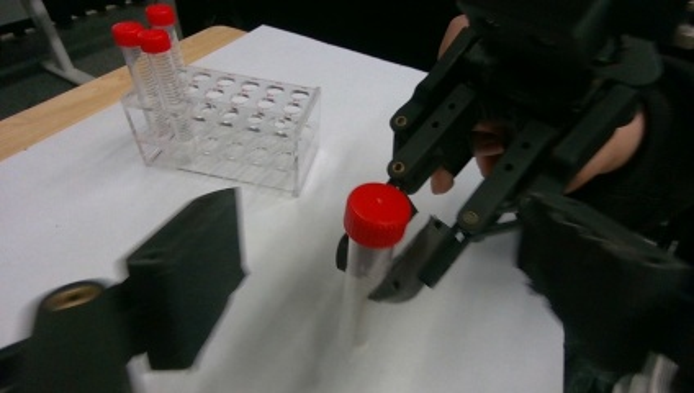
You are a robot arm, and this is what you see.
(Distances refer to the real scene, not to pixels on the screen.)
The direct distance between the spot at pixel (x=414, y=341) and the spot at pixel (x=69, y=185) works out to 325 millimetres.
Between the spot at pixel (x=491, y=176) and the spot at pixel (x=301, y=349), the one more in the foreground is the spot at pixel (x=491, y=176).
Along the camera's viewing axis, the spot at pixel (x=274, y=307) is 256 millimetres out.
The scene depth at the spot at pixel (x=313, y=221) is 316 millimetres.
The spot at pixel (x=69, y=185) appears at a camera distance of 317 millimetres.
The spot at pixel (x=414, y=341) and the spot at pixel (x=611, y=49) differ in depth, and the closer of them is the spot at pixel (x=611, y=49).
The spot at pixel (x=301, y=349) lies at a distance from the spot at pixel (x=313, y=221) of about 112 millimetres.
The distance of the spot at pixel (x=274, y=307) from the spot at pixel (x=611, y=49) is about 236 millimetres.
